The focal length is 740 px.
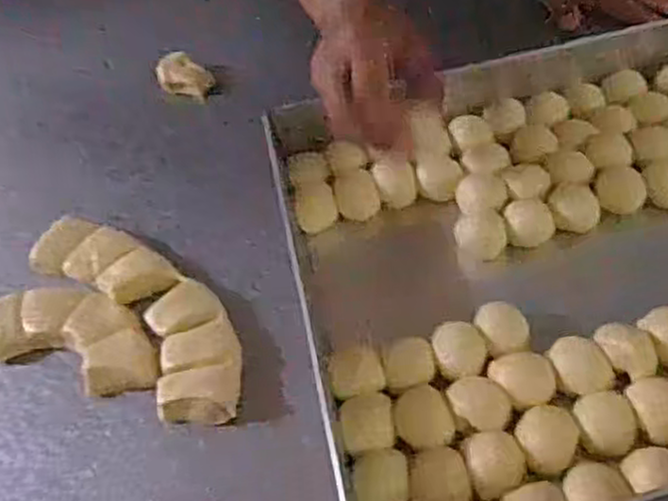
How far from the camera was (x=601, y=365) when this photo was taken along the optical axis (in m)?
0.474

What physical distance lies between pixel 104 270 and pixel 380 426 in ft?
0.876

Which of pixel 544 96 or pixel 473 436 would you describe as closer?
pixel 473 436

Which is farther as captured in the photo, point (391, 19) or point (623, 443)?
point (391, 19)

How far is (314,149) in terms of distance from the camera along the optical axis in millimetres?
636

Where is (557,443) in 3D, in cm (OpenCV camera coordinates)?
(14.0, 12.1, 44.1)

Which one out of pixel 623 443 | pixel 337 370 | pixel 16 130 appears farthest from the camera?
pixel 16 130

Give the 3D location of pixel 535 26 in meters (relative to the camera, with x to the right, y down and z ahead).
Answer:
(0.268, -0.297, 0.947)

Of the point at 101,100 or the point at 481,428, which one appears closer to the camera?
the point at 481,428

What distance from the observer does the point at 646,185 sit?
57.1 centimetres

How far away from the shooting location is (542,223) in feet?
1.873

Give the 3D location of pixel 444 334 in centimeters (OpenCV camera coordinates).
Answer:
(7.8, 5.8, 50.6)

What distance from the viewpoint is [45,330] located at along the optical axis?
59.6 centimetres

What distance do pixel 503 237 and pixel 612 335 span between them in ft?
0.441

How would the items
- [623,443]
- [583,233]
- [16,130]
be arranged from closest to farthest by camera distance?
[623,443] < [583,233] < [16,130]

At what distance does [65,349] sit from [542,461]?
357mm

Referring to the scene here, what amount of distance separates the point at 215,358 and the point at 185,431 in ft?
0.179

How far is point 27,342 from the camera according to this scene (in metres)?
0.600

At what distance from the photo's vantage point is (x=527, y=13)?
946 mm

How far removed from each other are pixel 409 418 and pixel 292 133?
273 millimetres

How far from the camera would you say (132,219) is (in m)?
0.888

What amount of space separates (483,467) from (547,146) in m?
0.295

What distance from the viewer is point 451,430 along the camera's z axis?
46.1cm
